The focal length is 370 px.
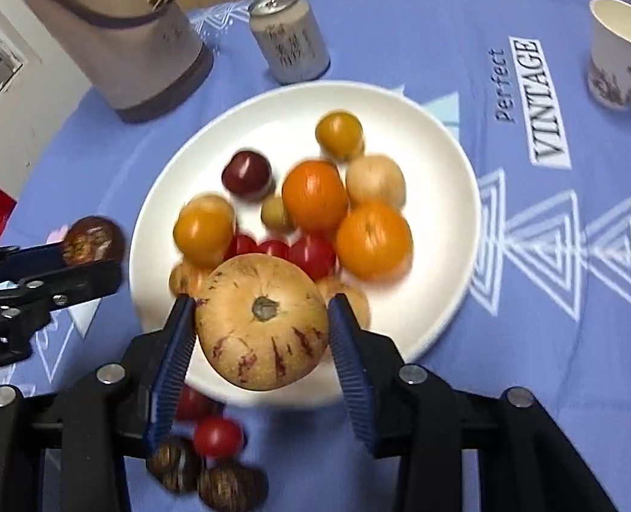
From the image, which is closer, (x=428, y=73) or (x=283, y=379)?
(x=283, y=379)

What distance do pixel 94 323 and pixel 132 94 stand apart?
27.3cm

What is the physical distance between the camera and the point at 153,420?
0.226 feet

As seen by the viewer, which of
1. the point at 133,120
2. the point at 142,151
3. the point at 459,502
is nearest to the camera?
the point at 459,502

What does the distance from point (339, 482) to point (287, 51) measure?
35.4 cm

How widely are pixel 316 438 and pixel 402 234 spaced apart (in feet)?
0.437

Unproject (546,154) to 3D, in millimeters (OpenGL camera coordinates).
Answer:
(186, 72, -245)

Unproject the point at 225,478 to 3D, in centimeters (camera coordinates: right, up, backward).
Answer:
(-4.8, -13.7, -19.2)

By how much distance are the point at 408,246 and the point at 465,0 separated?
0.350 metres

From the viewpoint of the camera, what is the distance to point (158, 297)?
0.259 metres

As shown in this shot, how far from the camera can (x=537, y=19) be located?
11.91 inches

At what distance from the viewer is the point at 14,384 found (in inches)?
11.24

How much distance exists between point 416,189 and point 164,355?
21.4 centimetres

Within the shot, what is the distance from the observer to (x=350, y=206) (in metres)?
0.253

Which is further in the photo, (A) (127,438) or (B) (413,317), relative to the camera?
(B) (413,317)

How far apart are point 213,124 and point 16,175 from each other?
117.1 centimetres

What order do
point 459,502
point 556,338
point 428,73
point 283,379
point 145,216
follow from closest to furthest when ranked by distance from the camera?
point 459,502 → point 283,379 → point 556,338 → point 145,216 → point 428,73

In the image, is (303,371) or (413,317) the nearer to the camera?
(303,371)

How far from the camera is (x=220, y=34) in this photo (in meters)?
0.445

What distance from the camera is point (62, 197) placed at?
39.3cm

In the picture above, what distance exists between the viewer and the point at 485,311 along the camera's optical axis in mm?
217

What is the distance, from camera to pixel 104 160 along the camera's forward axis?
0.399m

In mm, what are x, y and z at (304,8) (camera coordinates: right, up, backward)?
(-3, 229, -291)
